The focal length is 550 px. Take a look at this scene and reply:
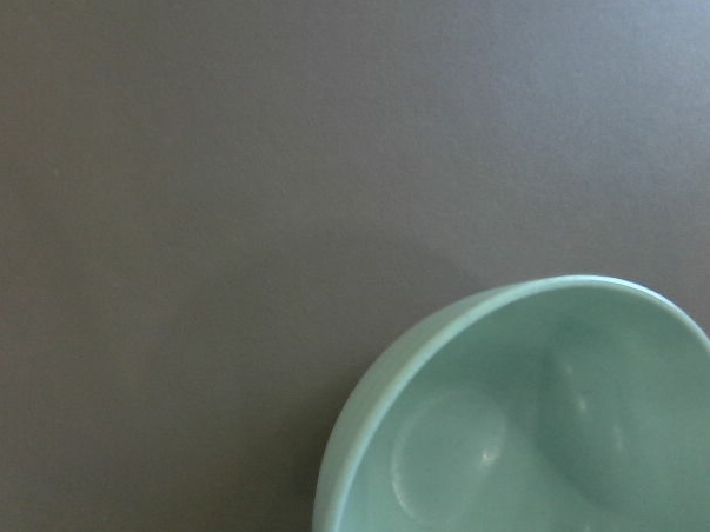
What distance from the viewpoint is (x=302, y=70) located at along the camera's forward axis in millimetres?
166

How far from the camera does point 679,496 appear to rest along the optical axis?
0.165 metres

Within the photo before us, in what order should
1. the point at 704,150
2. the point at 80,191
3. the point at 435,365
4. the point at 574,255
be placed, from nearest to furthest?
1. the point at 80,191
2. the point at 435,365
3. the point at 574,255
4. the point at 704,150

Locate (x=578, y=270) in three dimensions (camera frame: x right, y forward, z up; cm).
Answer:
(8.4, 20.6, -0.2)

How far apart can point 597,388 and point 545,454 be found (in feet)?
0.097

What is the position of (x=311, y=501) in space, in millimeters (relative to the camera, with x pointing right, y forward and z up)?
(-14, 174, -75)

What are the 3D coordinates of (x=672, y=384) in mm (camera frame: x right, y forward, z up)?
(95, 163, -35)

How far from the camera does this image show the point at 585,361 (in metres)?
0.176

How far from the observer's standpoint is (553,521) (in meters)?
0.183

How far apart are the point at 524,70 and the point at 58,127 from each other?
0.491ft

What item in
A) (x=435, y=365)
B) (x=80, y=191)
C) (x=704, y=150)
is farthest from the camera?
(x=704, y=150)

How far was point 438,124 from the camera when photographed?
183mm

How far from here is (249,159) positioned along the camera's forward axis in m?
0.162

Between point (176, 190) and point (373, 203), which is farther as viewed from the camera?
point (373, 203)

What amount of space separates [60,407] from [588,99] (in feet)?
0.661

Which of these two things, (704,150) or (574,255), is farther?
(704,150)

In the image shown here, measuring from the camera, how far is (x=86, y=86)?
147 millimetres

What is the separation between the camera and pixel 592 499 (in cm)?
18.0

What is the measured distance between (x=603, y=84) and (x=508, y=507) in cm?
15.7

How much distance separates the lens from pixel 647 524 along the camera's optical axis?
0.556 feet

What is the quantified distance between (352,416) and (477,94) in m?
0.114

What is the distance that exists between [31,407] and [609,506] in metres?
0.176
